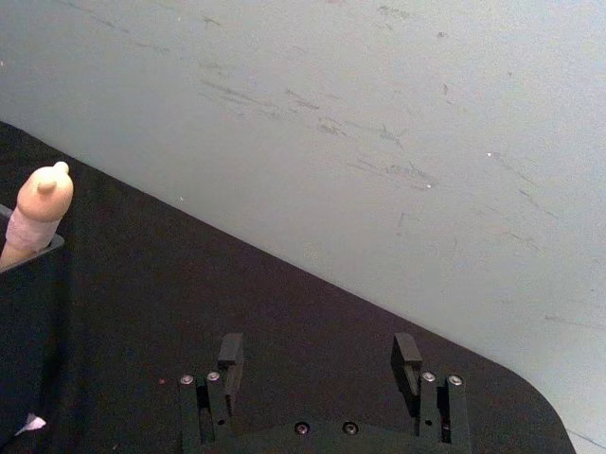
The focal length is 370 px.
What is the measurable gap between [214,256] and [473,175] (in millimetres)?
280

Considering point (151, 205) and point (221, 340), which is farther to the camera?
point (151, 205)

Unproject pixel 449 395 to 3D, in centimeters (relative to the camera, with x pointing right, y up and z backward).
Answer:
(5.2, -5.9, -12.9)

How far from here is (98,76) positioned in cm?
44.1

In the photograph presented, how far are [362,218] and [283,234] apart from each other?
9.6 cm

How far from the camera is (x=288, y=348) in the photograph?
1.089ft

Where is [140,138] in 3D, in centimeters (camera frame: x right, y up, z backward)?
(-19.6, 10.9, -45.4)

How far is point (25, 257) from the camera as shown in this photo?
0.482ft

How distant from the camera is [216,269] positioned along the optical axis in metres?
0.388

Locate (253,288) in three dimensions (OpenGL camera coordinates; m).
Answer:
(-0.049, -0.063, -0.382)

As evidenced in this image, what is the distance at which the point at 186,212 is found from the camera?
1.556ft

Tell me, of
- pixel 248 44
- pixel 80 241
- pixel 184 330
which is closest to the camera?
pixel 184 330

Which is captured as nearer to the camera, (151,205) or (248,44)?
(248,44)

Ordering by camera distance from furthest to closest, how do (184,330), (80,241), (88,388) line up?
1. (80,241)
2. (184,330)
3. (88,388)

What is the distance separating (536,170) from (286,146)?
0.248 metres

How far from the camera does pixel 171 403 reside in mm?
257

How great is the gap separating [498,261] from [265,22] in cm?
34.3

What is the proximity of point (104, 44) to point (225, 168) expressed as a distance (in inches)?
7.80

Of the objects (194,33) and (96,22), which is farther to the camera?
(96,22)

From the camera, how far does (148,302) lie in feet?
1.048

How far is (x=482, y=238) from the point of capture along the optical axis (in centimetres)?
38.6

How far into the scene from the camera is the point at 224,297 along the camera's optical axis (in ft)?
1.169

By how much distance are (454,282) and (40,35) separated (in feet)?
1.857
